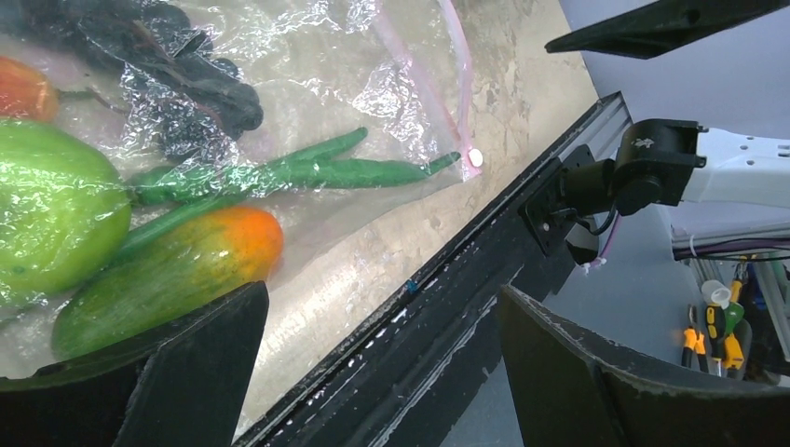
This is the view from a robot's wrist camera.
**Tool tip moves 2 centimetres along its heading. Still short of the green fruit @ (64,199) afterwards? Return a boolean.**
True

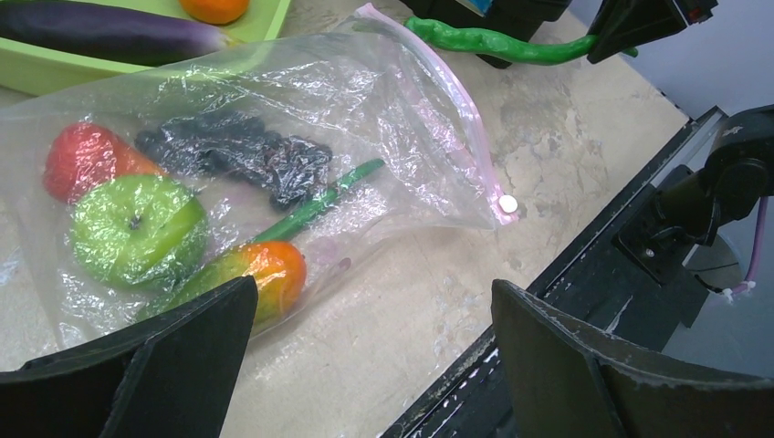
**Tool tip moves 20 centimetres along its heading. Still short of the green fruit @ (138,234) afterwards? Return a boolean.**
False

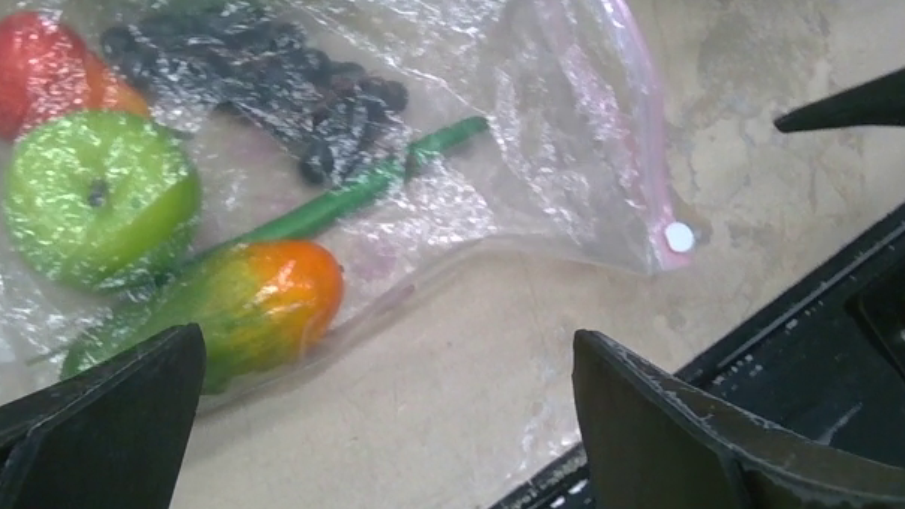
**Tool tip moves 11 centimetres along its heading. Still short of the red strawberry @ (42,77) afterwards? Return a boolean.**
True

